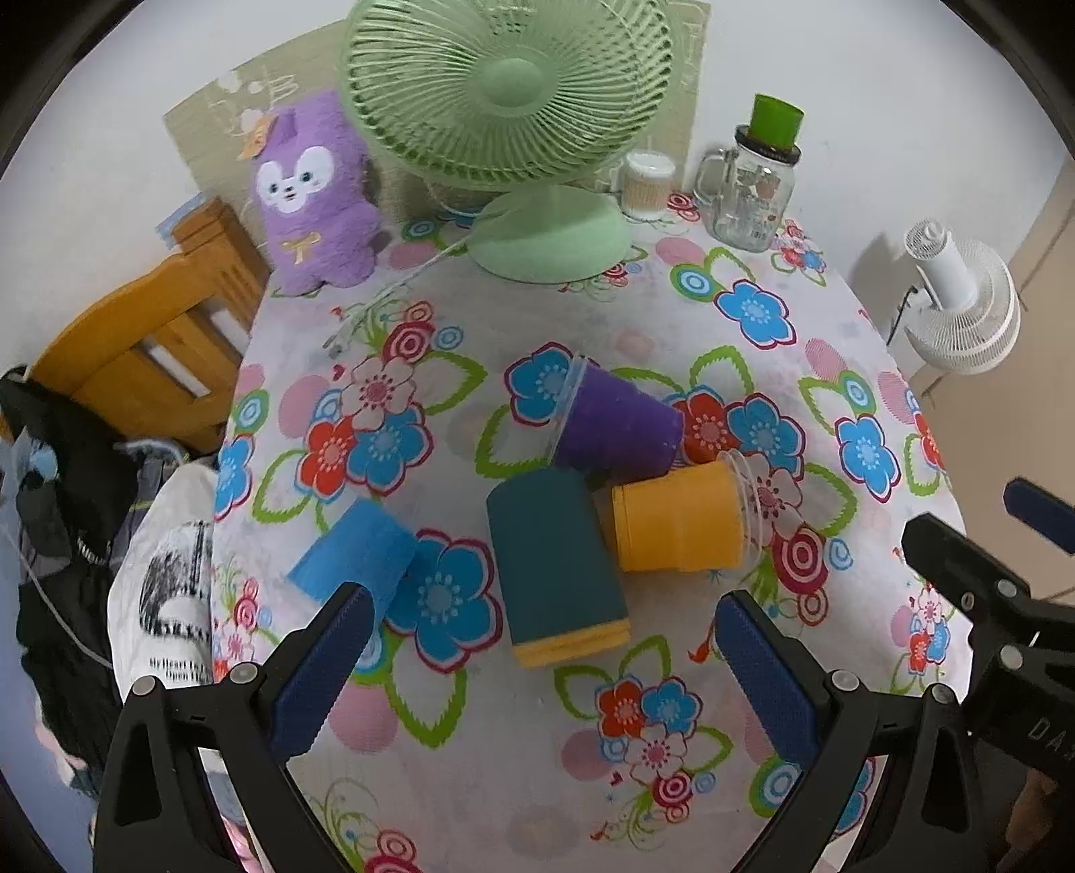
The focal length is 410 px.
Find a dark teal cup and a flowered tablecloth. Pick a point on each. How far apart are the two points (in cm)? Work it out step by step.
Dark teal cup: at (555, 561), depth ≈ 21.6 cm
Flowered tablecloth: at (672, 350), depth ≈ 33.1 cm
Difference in the image plane ≈ 18.4 cm
Depth difference = 33.1 - 21.6 = 11.5 cm
Straight-line distance = √(difference in the image plane² + depth difference²) = √(18.4² + 11.5²) = 21.7 cm
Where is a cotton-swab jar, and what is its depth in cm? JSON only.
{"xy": [646, 185], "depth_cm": 36.5}
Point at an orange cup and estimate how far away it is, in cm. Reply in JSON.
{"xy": [679, 528], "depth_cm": 21.6}
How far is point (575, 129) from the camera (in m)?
0.195
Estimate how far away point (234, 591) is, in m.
0.262
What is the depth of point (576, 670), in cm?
24.0
